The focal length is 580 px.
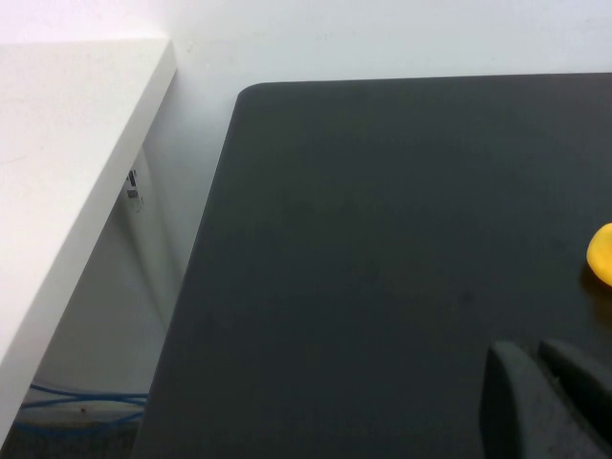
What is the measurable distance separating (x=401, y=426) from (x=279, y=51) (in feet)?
1.647

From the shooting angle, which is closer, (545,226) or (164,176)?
(545,226)

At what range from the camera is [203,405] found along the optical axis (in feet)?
1.235

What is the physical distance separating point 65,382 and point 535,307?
1.274 m

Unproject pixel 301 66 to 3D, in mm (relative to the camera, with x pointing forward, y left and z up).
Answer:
(724, 9, 210)

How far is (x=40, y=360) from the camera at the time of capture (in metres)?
0.394

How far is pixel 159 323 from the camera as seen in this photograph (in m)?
1.204

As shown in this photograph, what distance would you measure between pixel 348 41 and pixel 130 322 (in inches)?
30.85

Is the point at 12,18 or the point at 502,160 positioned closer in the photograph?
the point at 502,160

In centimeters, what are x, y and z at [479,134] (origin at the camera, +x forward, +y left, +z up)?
(60.8, -17.8, 10.5)

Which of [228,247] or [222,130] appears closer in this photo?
[228,247]

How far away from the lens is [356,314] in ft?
1.409

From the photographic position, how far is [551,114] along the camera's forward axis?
63.1 cm

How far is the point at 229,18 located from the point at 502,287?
0.457 meters

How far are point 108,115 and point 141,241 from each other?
369 millimetres

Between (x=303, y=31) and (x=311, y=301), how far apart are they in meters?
0.388

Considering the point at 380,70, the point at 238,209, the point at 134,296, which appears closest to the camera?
the point at 238,209

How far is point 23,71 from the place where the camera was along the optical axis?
2.230ft

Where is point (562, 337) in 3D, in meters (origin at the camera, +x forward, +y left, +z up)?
(0.406, -0.176, -0.071)

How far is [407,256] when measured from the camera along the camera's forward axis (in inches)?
18.64

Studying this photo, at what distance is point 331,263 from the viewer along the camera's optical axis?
18.59 inches

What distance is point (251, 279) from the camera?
1.517 feet

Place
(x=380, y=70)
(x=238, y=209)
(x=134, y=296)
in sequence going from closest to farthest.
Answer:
(x=238, y=209) → (x=380, y=70) → (x=134, y=296)
